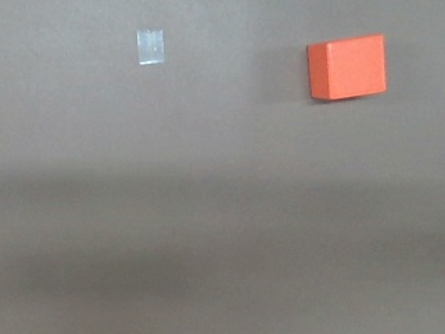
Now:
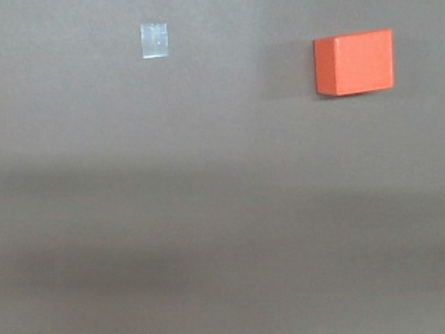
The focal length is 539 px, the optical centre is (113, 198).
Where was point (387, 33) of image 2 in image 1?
[379, 39]
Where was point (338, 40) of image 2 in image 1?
[331, 46]
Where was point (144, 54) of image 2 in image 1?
[141, 60]
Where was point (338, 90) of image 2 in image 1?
[332, 95]
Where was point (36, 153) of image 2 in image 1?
[35, 158]
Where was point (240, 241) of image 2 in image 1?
[237, 244]
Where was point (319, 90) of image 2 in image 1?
[313, 95]
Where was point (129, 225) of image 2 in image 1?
[127, 228]
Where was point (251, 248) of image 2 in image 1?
[248, 251]
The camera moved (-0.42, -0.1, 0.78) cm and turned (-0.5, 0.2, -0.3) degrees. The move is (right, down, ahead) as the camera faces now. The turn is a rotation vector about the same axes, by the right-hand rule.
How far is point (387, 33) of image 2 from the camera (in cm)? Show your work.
Same point in image 1: (379, 39)
Lens distortion: small
With the camera's turn undone = (379, 39) rotated by (0.5, -0.2, 0.3) degrees = (378, 36)
Parallax in x = 378 - 387 = -9 px, too small to triangulate
Depth by eye ≈ 44.6 cm
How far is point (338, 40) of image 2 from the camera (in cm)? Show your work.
Same point in image 1: (331, 46)
Lens distortion: small
With the camera's turn undone = (331, 46) rotated by (0.5, -0.2, 0.3) degrees = (330, 42)
Parallax in x = 330 - 338 = -8 px, too small to triangulate
Depth by eye ≈ 44.9 cm
